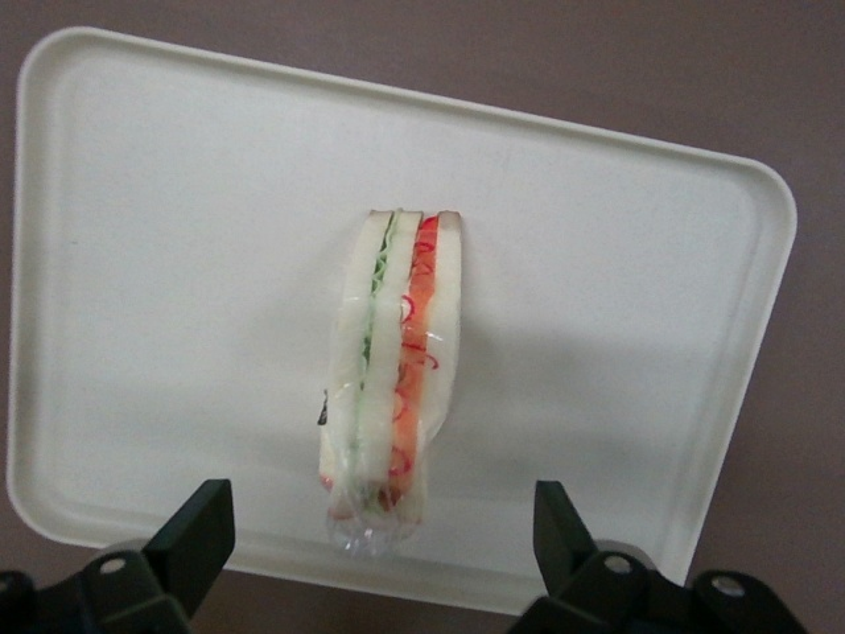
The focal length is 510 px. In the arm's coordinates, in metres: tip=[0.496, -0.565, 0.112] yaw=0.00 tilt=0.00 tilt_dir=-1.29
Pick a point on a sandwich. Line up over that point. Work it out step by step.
Sandwich: pixel (390, 382)
Spot straight below the gripper: (393, 446)
Error right in the image ≈ -0.001 m
Error up in the image ≈ 0.024 m
Image right, in the arm's axes = (cos(yaw), sin(yaw)) = (cos(0.00), sin(0.00)) = (1.000, 0.000)
Image up, in the arm's axes = (-sin(yaw), cos(yaw)) = (0.000, 1.000)
Move = error right × image right + error up × image up = -0.001 × (1.000, 0.000) + 0.024 × (0.000, 1.000) = (-0.001, 0.024) m
Goal = tip + move = (0.496, -0.565) + (-0.001, 0.024) = (0.495, -0.541) m
Length of the move = √((-0.001)² + 0.024²) = 0.024 m
Already lined up (within 0.02 m)? 0.024 ≥ 0.02, so no
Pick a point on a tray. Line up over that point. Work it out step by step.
Tray: pixel (160, 266)
Spot straight below the gripper: (393, 446)
Error right in the image ≈ -0.123 m
Error up in the image ≈ 0.066 m
Image right, in the arm's axes = (cos(yaw), sin(yaw)) = (cos(0.00), sin(0.00)) = (1.000, 0.000)
Image up, in the arm's axes = (-sin(yaw), cos(yaw)) = (0.000, 1.000)
Move = error right × image right + error up × image up = -0.123 × (1.000, 0.000) + 0.066 × (0.000, 1.000) = (-0.123, 0.066) m
Goal = tip + move = (0.496, -0.565) + (-0.123, 0.066) = (0.373, -0.499) m
Length of the move = √((-0.123)² + 0.066²) = 0.140 m
Already lined up (within 0.02 m)? 0.140 ≥ 0.02, so no
